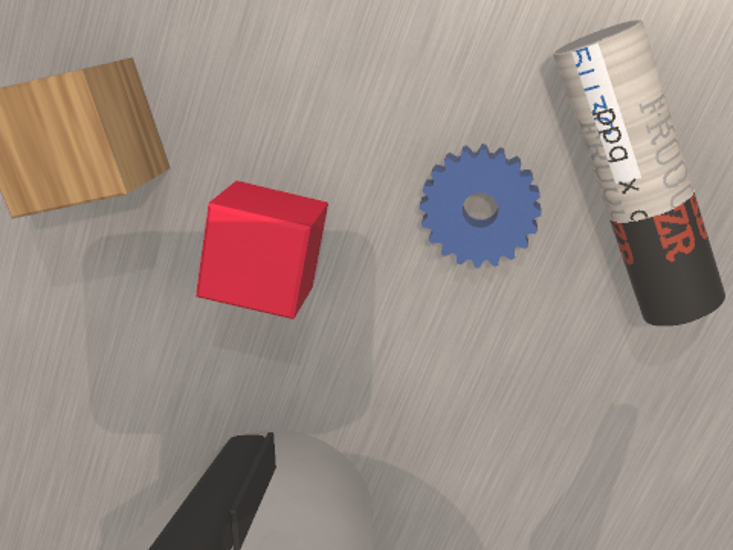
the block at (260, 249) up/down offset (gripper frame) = up: 1 centimetre
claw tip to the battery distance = 8 centimetres
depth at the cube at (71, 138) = 19 centimetres
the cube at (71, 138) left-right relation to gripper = left
